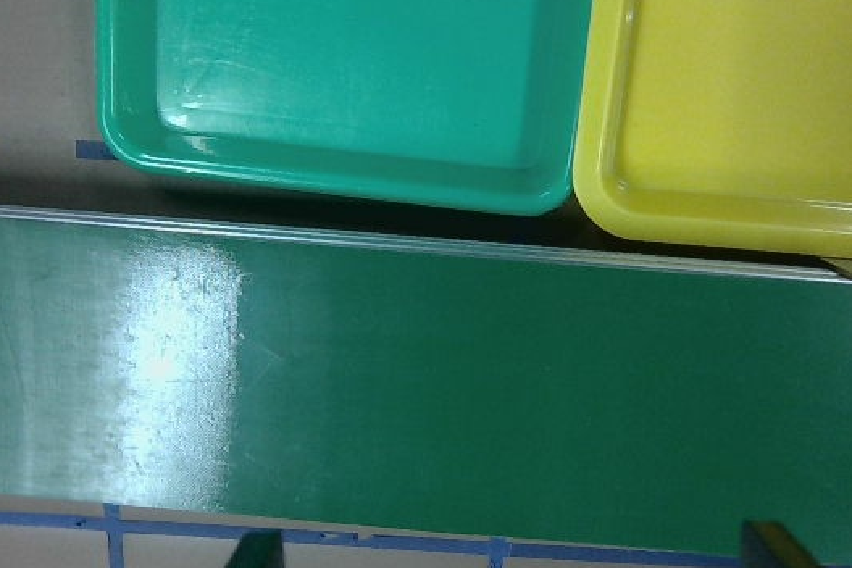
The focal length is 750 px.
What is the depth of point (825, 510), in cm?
37.6
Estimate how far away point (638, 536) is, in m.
0.383
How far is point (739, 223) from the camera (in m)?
0.383
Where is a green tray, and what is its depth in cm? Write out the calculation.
Pixel: (339, 39)
Edges: (99, 50), (583, 50)
Apparent size = 583 - 99 = 484 px
True size ≈ 24.4 cm
Depth = focal length × true size / apparent size = 750 × 24.4 / 484 = 37.8 cm
